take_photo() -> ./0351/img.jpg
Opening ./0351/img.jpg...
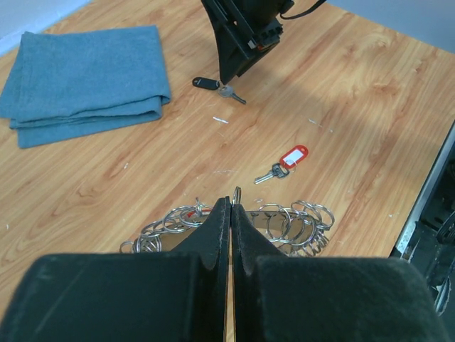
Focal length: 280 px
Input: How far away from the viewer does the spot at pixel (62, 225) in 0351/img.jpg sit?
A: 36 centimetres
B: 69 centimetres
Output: A
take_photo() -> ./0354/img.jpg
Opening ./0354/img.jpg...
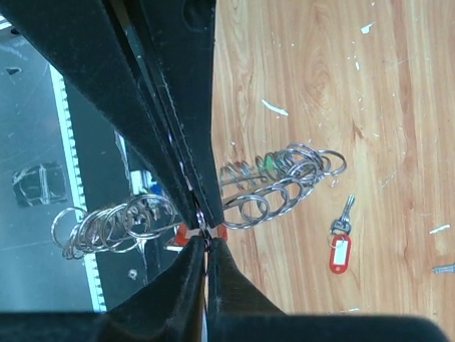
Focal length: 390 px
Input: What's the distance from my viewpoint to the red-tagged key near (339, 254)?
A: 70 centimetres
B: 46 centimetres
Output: B
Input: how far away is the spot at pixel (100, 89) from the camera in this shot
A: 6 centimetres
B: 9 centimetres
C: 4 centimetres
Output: B
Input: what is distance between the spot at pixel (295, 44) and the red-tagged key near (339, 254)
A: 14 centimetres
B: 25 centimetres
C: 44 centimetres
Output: B
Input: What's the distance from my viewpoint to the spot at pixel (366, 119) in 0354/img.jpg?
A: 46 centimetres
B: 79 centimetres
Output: A
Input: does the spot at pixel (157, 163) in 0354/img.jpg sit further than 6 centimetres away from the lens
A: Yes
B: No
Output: A
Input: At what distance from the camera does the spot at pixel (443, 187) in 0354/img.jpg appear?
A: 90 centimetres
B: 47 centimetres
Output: B
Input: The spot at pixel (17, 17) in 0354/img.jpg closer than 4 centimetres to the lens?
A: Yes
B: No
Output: B
